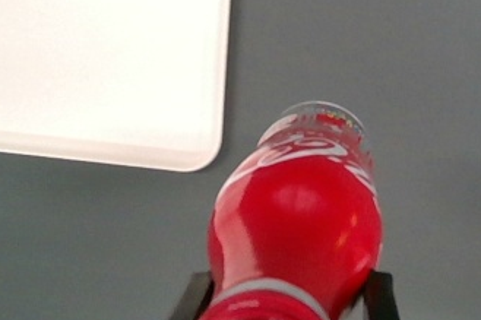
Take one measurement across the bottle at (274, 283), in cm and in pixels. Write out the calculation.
Physical size ≈ 3.8 cm
Edges: (211, 267), (351, 303)
Apparent size = √((351 − 211)² + (303 − 267)²) = 145 px
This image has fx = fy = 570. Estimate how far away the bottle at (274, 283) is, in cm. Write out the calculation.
Depth = focal length × physical size ÷ apparent size = 570 × 3.8 ÷ 145 = 14.9 cm
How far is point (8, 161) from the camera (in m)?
0.527
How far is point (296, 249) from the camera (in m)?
0.143
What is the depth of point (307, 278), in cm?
13.6
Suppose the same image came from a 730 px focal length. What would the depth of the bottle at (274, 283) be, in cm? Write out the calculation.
Depth = focal length × physical size ÷ apparent size = 730 × 3.8 ÷ 145 = 19.1 cm
